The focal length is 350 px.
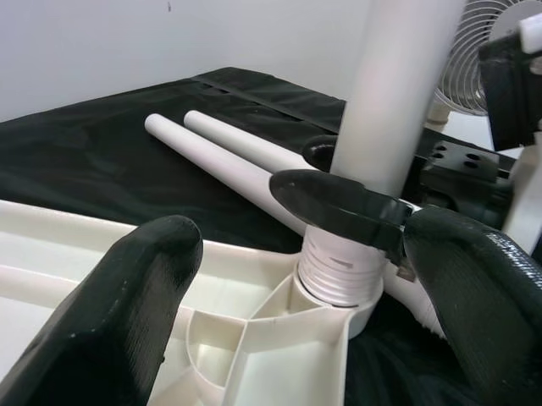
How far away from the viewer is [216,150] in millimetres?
352

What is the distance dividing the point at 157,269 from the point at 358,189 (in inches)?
4.33

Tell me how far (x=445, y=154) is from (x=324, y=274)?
93mm

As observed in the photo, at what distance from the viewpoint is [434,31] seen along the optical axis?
0.141m

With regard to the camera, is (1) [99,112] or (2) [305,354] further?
(1) [99,112]

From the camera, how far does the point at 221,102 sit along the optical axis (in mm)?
561

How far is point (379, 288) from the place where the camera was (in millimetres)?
214

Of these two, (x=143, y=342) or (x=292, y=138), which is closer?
(x=143, y=342)

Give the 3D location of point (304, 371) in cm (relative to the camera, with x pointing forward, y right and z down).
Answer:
(19.2, 1.9, 9.7)

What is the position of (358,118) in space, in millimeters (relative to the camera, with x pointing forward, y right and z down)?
(165, 42, -39)

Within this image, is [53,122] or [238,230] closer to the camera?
[238,230]

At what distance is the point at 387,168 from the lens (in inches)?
6.64

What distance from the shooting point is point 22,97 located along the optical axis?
409 mm

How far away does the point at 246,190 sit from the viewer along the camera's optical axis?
1.042 feet

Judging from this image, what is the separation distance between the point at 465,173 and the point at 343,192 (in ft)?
0.185

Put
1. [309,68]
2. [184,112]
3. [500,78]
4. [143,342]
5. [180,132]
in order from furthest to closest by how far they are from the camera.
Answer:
[309,68], [184,112], [180,132], [500,78], [143,342]

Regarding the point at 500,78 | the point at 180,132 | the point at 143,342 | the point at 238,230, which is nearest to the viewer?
the point at 143,342

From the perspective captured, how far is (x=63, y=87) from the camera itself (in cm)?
44.0

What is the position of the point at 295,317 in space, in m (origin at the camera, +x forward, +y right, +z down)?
(0.198, 0.015, 0.068)

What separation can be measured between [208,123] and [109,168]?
0.121 metres

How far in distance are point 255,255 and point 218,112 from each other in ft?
1.168

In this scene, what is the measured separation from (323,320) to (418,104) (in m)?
0.130

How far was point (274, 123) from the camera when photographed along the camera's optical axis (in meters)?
0.506
